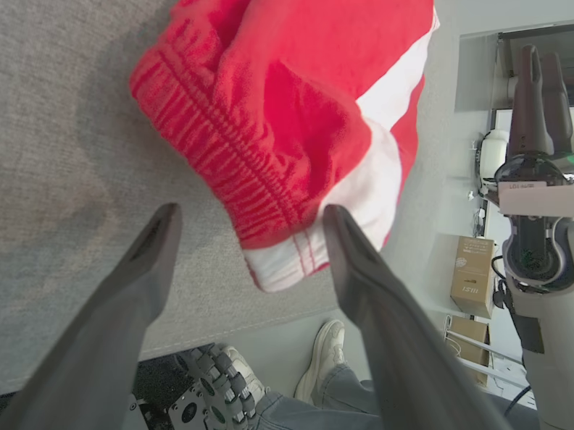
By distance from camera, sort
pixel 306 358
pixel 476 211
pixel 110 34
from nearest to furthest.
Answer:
pixel 110 34, pixel 306 358, pixel 476 211

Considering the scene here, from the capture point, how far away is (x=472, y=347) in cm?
291.5

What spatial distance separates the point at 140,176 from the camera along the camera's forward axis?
12.8cm

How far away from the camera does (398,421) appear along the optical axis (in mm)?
67

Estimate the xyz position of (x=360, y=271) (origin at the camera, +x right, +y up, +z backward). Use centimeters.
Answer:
(1.6, -1.2, -8.2)

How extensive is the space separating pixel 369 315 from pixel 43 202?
0.330 feet

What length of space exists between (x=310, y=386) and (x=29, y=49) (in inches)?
41.38

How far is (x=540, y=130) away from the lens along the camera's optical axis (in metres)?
0.278

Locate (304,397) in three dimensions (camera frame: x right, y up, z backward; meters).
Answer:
(0.044, -0.491, -0.980)

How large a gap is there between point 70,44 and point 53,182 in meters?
0.043

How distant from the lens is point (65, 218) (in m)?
0.111

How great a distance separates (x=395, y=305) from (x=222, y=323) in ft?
0.483

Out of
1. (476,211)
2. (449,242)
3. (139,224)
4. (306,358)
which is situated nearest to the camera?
(139,224)

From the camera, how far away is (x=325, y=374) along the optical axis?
0.999 metres

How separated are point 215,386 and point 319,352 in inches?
24.69

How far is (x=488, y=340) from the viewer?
118.14 inches

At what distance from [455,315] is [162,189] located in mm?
3461

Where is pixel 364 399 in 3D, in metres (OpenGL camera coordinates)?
(0.185, -0.445, -0.899)

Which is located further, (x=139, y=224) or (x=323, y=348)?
(x=323, y=348)

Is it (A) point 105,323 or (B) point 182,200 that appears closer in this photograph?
(A) point 105,323

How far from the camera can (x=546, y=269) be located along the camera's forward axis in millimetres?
290

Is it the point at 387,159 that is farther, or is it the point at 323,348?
the point at 323,348

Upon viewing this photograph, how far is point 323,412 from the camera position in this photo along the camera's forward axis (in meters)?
0.741
